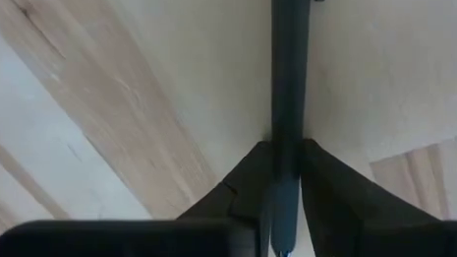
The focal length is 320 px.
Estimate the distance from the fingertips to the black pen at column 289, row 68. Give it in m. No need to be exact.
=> 0.03 m
